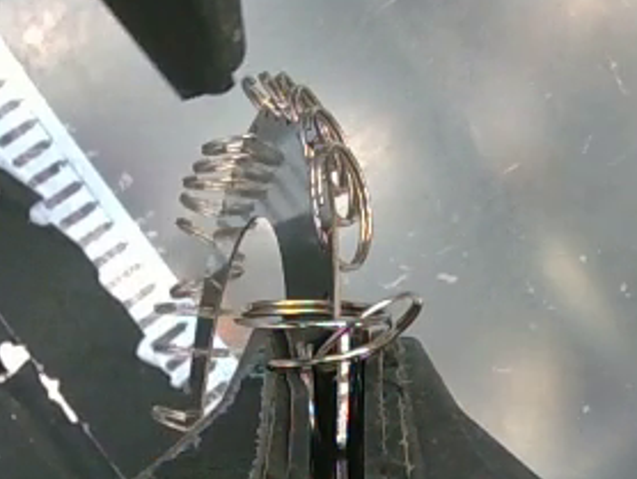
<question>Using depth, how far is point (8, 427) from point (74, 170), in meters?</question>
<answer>Approx. 0.112 meters.</answer>
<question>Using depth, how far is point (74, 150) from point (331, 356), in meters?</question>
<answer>Approx. 0.298 meters.</answer>
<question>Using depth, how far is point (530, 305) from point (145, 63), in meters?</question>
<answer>Approx. 0.210 meters.</answer>
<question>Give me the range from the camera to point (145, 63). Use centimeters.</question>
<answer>Approx. 40.7 centimeters.</answer>
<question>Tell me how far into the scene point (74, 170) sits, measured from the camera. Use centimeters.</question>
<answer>Approx. 39.7 centimeters.</answer>
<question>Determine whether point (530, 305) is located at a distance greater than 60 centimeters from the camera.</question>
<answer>No.</answer>
